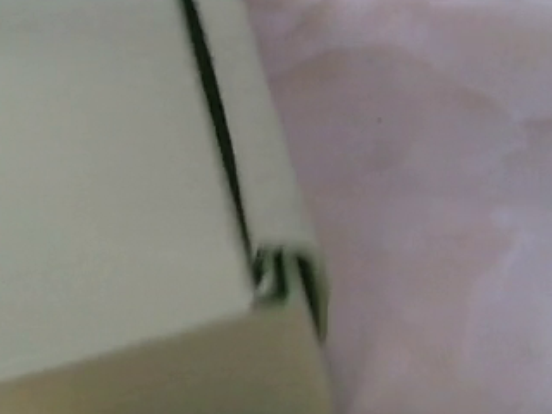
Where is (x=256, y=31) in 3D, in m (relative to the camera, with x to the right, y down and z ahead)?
(-0.004, -0.034, 0.133)

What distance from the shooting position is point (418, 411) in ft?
0.32

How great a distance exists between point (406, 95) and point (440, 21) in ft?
0.06

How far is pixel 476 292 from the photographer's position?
0.345 ft

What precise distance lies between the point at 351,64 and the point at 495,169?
0.03m

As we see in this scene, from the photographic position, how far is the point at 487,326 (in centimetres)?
10.3

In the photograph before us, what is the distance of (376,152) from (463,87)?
0.02 meters

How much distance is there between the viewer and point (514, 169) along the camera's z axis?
0.372 feet

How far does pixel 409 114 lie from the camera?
0.395 feet

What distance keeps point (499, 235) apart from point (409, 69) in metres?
0.04

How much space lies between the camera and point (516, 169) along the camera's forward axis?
0.11 metres

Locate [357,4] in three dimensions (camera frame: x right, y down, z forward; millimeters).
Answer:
(15, -39, 133)

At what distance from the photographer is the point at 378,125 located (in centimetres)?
12.0

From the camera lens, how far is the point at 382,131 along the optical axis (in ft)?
0.39

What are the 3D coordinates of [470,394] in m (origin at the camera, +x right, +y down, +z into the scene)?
(0.027, 0.027, 0.099)

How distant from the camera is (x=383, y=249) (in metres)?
0.11
